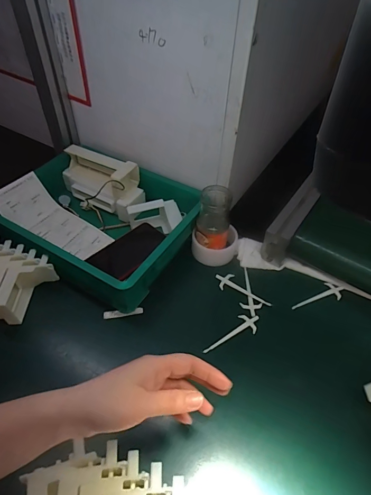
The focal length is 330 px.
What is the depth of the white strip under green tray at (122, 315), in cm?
52.9
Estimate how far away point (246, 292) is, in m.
0.56
